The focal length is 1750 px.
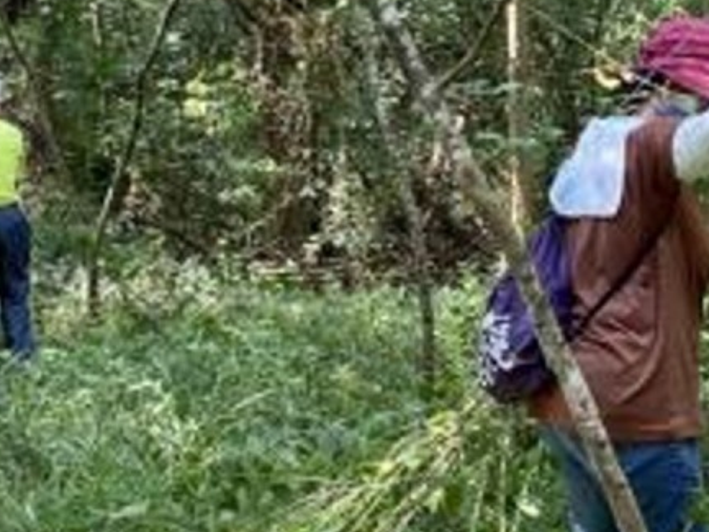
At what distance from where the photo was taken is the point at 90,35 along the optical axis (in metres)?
14.1

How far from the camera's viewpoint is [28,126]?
14106mm

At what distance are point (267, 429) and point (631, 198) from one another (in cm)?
313

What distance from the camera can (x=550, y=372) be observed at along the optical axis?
13.4 ft

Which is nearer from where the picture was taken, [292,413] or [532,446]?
[532,446]

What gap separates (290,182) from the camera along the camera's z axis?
12.5 meters

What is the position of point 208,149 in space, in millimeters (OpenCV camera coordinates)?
(-1110, -884, 13265)

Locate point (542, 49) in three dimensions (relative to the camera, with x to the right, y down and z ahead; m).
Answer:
(1.20, -1.39, 11.31)

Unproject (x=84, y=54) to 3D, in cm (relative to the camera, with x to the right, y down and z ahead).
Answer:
(-223, -174, 1432)

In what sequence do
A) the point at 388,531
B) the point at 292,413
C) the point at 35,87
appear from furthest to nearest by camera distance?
the point at 35,87 > the point at 292,413 > the point at 388,531

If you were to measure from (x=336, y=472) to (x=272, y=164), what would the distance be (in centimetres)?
650

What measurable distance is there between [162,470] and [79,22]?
823cm

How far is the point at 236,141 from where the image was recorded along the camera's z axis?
42.6 feet

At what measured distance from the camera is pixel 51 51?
14.5m

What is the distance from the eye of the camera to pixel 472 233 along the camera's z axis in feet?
40.5

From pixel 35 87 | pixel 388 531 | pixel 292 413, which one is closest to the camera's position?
pixel 388 531

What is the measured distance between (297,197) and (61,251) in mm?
1735

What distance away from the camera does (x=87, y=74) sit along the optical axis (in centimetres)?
1433

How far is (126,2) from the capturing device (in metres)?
13.6

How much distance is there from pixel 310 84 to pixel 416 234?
4.72 metres

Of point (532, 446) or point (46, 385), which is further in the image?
point (46, 385)

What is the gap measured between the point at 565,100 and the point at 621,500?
26.3ft
